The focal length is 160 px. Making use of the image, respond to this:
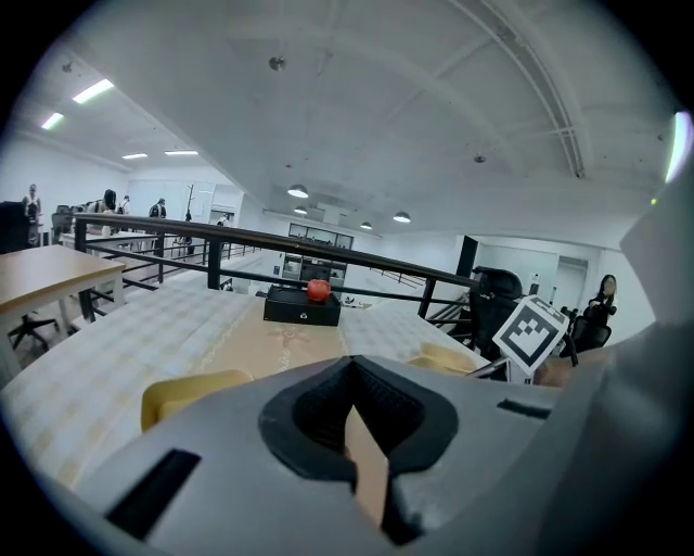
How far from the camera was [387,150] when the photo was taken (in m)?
3.232

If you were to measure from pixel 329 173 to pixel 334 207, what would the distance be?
1972mm

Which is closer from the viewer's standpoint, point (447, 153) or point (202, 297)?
point (202, 297)

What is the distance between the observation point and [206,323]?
0.354 m

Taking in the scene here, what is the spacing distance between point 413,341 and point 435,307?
2975mm

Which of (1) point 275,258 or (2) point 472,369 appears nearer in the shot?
(2) point 472,369

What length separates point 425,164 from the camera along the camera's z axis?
334.2 cm

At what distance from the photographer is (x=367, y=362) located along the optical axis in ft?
0.315

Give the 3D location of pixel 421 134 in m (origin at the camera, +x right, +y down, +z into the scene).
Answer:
(1.446, -2.850, 2.528)

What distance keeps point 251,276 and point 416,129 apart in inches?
149.25

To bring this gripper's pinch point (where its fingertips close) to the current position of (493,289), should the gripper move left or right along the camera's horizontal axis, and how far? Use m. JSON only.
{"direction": "right", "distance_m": 0.840}

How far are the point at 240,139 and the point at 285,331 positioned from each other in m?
3.937

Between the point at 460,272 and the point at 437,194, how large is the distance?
2.429 meters

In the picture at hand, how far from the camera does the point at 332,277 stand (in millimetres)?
7892

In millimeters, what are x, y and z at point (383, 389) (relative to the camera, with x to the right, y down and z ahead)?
(18, 60, 76)

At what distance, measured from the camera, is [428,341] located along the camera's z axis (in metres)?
0.569

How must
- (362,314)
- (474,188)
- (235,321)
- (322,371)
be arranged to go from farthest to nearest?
(474,188), (362,314), (235,321), (322,371)

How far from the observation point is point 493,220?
3.178m

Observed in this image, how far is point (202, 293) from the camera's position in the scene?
497 millimetres

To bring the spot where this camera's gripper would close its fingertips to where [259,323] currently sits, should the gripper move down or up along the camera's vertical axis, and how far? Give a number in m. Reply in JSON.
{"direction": "down", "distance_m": 0.088}

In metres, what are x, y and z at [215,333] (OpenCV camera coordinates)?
(-0.333, 0.145, 0.329)

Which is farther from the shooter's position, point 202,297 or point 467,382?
point 202,297

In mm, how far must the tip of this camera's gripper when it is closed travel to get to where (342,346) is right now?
357

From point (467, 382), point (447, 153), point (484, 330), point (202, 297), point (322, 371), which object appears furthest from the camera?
point (447, 153)

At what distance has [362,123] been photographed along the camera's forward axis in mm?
2579

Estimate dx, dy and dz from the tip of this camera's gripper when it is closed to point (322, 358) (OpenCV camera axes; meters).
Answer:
(-0.072, 0.146, 0.255)

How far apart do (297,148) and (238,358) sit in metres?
4.729
